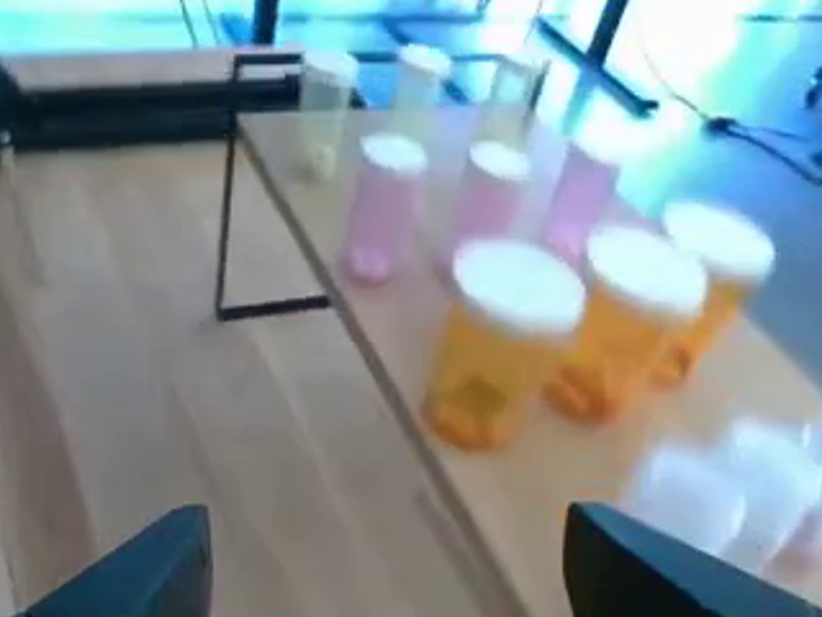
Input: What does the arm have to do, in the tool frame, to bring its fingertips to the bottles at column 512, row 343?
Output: right 2.0 in; down 1.0 in; forward 6.6 in
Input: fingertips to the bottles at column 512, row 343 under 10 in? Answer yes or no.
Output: yes
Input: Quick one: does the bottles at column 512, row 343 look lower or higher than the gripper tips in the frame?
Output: higher
